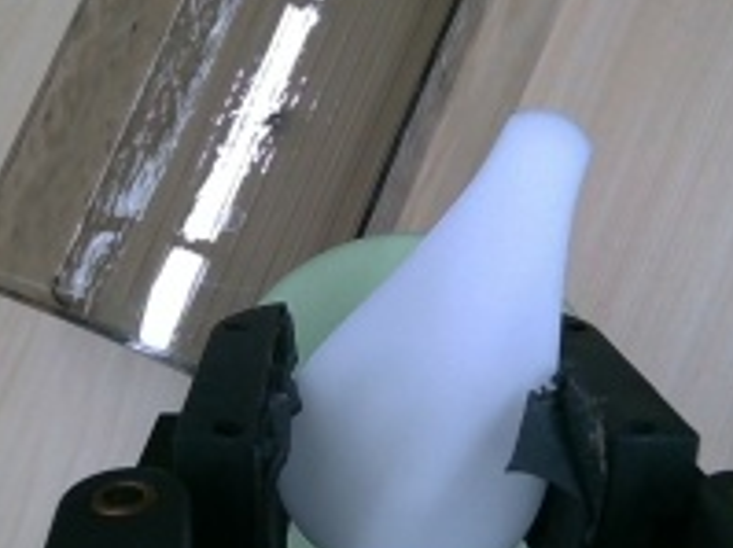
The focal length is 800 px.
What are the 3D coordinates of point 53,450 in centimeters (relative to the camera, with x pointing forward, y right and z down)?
(38.8, -15.7, 8.9)

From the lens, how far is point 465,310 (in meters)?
0.095

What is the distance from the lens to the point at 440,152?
40.0 centimetres

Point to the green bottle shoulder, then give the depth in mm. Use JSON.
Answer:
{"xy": [329, 277], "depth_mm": 170}

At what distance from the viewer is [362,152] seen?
402 millimetres

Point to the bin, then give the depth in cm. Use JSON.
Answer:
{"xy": [230, 93], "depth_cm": 41.3}

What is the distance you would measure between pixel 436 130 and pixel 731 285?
0.509ft

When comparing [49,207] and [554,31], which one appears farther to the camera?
[554,31]

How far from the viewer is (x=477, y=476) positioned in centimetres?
9.6

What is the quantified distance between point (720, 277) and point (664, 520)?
0.324m

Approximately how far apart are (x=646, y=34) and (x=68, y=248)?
30.5 centimetres

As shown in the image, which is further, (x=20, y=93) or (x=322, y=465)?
(x=20, y=93)

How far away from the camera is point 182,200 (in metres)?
0.405

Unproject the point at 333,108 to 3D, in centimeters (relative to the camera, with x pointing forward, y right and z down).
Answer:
(40.8, -1.7, -8.2)

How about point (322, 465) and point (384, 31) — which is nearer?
point (322, 465)

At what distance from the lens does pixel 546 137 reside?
98 millimetres

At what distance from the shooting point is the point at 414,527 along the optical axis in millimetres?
98

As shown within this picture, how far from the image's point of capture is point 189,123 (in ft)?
1.351

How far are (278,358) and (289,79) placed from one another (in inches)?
12.81
